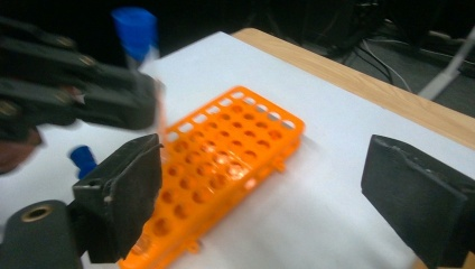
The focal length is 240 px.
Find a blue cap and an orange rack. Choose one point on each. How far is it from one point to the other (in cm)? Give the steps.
Blue cap: at (81, 156), depth ~ 19.9 cm
Orange rack: at (231, 142), depth ~ 28.7 cm
Gap across the image ~ 12.2 cm
Depth gap = 28.7 - 19.9 = 8.8 cm
Distance = sqrt(gap across the image**2 + depth gap**2) = sqrt(12.2**2 + 8.8**2) = 15.0 cm
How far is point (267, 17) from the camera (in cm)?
149.8
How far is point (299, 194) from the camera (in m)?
0.29
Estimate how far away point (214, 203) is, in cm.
23.6
